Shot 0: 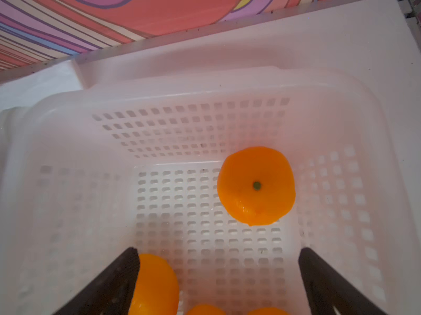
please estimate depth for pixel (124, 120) The camera is 6.5 inches from pixel (124, 120).
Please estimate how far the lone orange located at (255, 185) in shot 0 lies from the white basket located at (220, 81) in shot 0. About 3.3 inches, straight-line.
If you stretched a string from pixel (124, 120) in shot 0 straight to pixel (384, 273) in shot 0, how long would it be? 8.3 inches or so.
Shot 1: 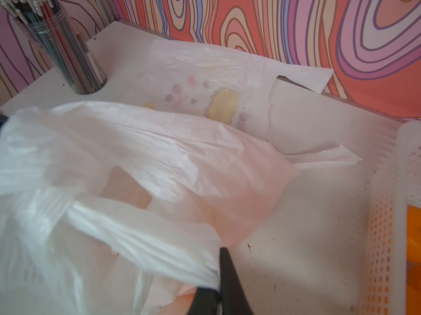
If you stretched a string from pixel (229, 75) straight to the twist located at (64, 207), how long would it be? About 17.9 inches.
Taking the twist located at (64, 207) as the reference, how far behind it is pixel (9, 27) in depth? Around 14.7 inches deeper.
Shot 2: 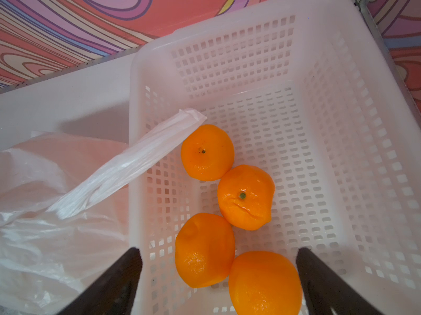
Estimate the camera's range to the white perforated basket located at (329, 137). Maybe 9.1 inches.
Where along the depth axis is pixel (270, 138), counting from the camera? It's about 10.7 inches away.
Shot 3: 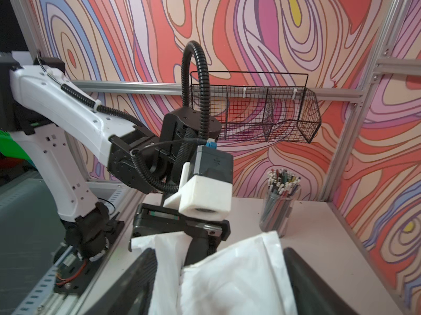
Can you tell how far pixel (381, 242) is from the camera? Roughly 18.7 inches from the viewpoint.
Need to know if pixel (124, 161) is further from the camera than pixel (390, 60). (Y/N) N
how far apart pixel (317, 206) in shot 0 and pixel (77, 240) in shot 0 ~8.8 inches
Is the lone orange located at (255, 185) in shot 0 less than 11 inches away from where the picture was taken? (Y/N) Y
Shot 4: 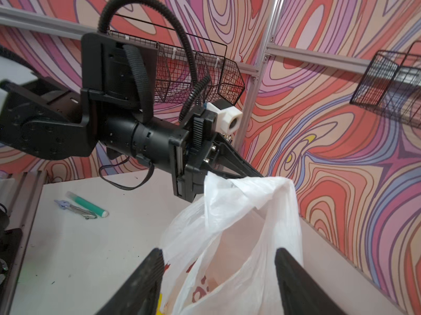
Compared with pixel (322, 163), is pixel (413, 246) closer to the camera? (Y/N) Y
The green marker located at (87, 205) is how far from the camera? 18.5 inches, roughly.
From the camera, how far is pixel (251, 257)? I'd say 7.0 inches.
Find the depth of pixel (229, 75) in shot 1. Somewhere near 17.9 inches.
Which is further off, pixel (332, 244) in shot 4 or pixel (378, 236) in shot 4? Probably pixel (332, 244) in shot 4.
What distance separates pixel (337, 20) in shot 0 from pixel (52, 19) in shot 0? approx 16.3 inches
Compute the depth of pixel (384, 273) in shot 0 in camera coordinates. It's about 3.8 inches away.
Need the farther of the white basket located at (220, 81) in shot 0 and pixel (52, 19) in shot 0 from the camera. Pixel (52, 19) in shot 0 is the farther one.
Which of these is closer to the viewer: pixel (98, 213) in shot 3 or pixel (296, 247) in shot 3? That's pixel (98, 213) in shot 3.
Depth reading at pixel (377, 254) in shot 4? 18.3 inches.
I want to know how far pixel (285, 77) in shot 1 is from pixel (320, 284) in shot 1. It's about 16.9 inches.
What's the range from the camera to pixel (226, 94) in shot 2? 11.9 inches from the camera.
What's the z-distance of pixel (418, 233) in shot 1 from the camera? It's roughly 9.1 inches from the lens.
